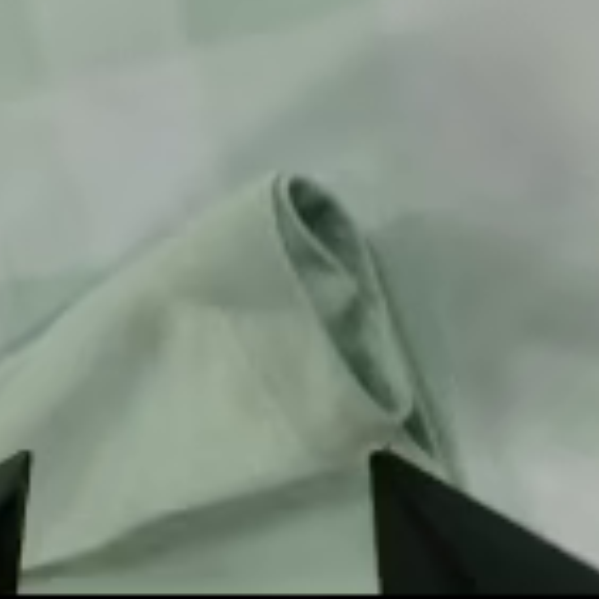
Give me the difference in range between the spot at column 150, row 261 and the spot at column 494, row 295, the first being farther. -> It's 37 mm deeper.
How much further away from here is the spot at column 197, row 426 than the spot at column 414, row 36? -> I'd say 52 mm.
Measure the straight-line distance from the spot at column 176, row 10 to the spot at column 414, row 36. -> roughly 50 mm
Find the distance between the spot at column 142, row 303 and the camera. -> Somewhere near 215 mm.
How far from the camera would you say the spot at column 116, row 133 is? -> Close to 206 mm.
